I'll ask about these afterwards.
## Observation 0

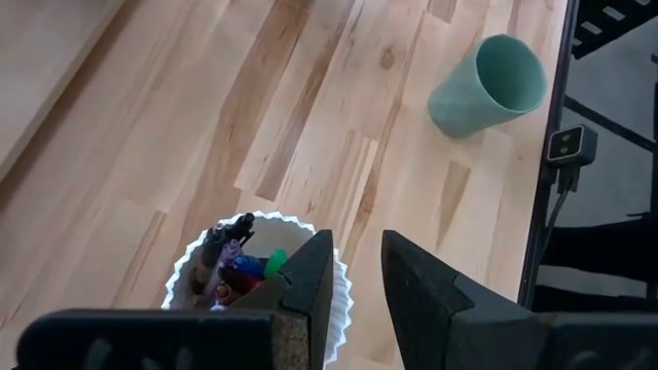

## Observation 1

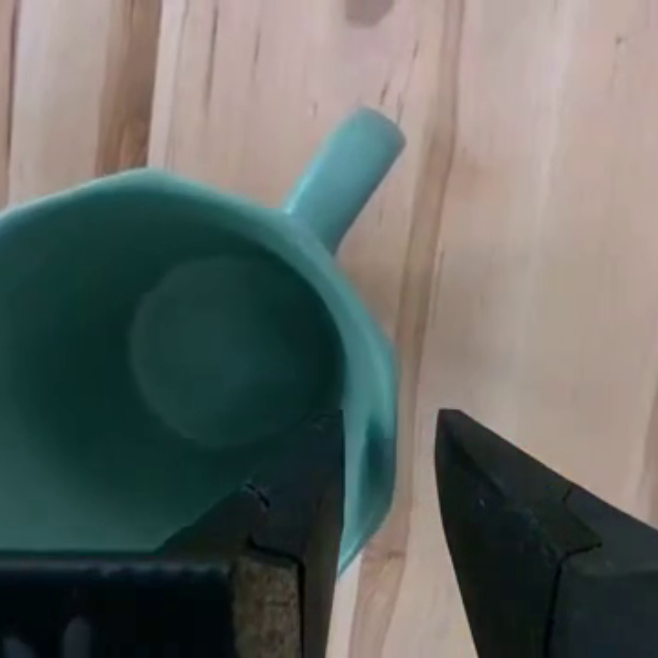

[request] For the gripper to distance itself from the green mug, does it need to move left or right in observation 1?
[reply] Right
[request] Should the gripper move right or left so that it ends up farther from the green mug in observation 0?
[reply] Left
